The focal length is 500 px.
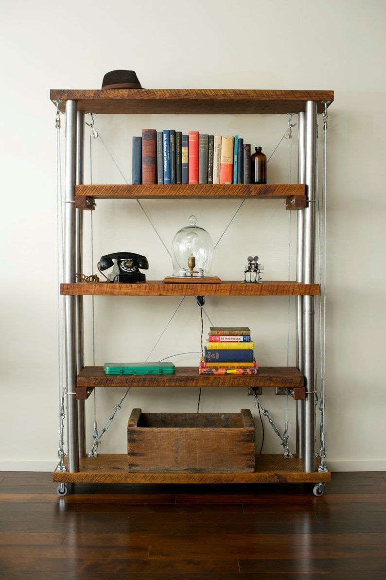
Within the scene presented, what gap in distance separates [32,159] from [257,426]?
169 cm

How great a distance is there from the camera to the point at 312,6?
7.67 ft

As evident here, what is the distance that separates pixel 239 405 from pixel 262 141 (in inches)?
50.6

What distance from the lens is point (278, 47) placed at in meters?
2.35

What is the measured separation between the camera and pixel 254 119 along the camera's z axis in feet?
7.78

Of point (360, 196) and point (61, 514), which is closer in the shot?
point (61, 514)

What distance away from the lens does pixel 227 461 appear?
2.12m

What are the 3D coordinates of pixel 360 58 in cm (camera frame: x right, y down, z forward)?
(79, -109, 235)

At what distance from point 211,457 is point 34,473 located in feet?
2.99

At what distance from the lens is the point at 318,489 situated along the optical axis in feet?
7.10

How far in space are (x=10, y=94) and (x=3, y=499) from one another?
6.05 ft

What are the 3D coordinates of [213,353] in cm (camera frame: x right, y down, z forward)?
(9, 27, 215)

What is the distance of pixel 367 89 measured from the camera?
2359 mm

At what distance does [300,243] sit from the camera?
7.31 feet

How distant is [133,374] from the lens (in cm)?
215

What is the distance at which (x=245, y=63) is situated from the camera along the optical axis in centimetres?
235

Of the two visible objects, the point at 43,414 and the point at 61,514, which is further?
the point at 43,414

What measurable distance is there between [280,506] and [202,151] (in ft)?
5.03

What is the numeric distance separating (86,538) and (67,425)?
51 centimetres

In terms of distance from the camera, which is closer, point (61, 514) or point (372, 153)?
point (61, 514)

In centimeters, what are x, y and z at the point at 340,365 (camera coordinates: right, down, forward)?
(72, 37, 244)
